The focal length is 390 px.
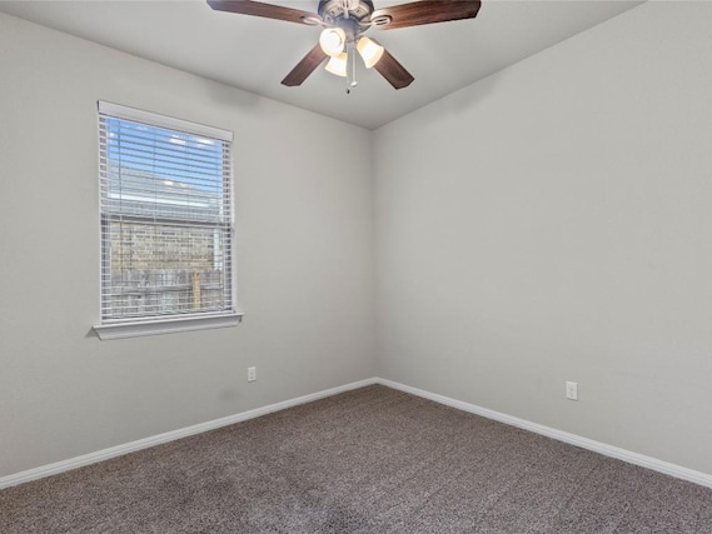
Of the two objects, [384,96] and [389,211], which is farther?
[389,211]

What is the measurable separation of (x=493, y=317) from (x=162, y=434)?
99.4 inches

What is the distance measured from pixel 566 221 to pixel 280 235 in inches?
85.0

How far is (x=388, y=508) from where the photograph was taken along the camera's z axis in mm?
1898

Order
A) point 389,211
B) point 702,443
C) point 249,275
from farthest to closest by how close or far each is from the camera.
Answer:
point 389,211, point 249,275, point 702,443

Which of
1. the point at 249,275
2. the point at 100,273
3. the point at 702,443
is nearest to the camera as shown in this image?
the point at 702,443

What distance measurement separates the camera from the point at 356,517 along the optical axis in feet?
6.03

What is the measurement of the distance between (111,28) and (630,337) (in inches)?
140

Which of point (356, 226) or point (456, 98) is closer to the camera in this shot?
point (456, 98)

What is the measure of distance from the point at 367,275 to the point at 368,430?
1.59 meters

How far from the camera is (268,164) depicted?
10.6 ft

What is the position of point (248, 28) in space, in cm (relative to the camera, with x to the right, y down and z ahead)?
(-64, -143, 233)

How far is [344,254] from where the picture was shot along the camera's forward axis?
3.76 metres

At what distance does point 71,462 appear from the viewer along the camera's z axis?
2.33m

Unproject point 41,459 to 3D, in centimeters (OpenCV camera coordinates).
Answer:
(-182, 111, 225)

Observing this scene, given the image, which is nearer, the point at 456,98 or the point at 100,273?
the point at 100,273

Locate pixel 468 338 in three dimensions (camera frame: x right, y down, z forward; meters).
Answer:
(0.91, 0.58, 3.14)

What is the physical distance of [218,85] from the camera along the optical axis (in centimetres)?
297

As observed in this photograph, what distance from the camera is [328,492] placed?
80.6 inches

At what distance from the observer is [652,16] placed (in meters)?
2.14

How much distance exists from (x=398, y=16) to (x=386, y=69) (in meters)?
0.41

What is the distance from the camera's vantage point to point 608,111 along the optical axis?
2328 millimetres

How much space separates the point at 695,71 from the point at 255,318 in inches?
124
